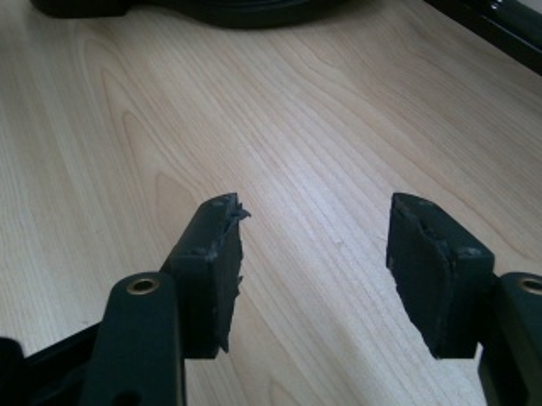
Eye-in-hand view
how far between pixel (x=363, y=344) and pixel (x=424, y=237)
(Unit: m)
Estimated: 0.096 metres.
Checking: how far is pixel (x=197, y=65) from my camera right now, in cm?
Pixel (x=197, y=65) sits about 25.7 centimetres away.
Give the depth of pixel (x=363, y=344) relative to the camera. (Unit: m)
Estimated at 0.159 metres.
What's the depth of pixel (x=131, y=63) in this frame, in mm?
Approximately 266 millimetres.
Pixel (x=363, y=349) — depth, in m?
Roughly 0.158 metres from the viewpoint.
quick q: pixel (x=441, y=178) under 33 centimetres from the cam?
Yes
